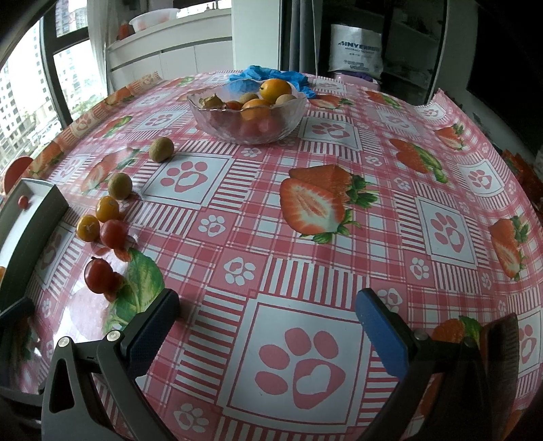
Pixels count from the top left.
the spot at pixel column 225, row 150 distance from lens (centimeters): 20
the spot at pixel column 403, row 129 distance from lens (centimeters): 26
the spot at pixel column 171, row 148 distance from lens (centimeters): 19
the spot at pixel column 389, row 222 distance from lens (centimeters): 14
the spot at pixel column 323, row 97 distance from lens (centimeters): 31
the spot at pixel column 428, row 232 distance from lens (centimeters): 14
